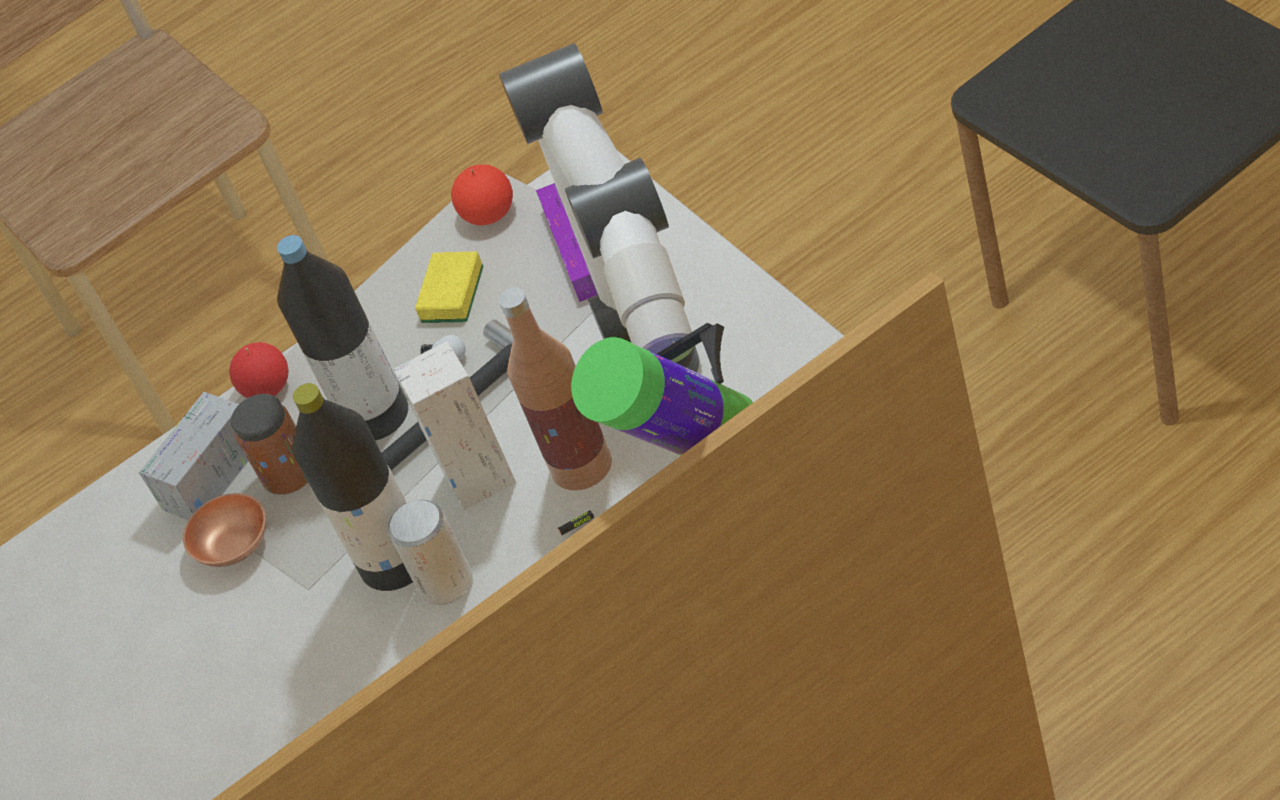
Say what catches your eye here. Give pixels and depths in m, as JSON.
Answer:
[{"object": "bowl", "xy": [225, 530], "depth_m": 2.956}, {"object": "can", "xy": [430, 552], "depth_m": 2.732}]

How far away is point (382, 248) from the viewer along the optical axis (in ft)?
14.593

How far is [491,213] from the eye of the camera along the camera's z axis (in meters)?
3.156

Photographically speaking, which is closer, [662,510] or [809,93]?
[662,510]

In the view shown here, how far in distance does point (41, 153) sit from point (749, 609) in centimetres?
192.7

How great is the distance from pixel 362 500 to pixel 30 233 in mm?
1500

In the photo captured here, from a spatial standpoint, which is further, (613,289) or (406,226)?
(406,226)

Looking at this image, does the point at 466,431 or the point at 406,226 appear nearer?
the point at 466,431

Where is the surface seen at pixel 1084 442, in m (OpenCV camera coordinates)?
(0.692, 0.066, 3.779)

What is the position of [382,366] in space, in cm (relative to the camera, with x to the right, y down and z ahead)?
(-31.2, -4.1, 294.1)

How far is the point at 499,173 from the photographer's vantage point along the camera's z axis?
316.4 cm

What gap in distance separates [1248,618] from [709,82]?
5.111ft

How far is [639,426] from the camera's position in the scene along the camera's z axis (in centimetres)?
248.2

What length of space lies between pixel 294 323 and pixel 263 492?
0.255 meters

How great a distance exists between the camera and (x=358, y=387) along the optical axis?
2925 mm

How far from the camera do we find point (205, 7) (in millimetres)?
5050

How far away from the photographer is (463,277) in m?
3.103

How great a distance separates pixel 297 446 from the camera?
8.784ft
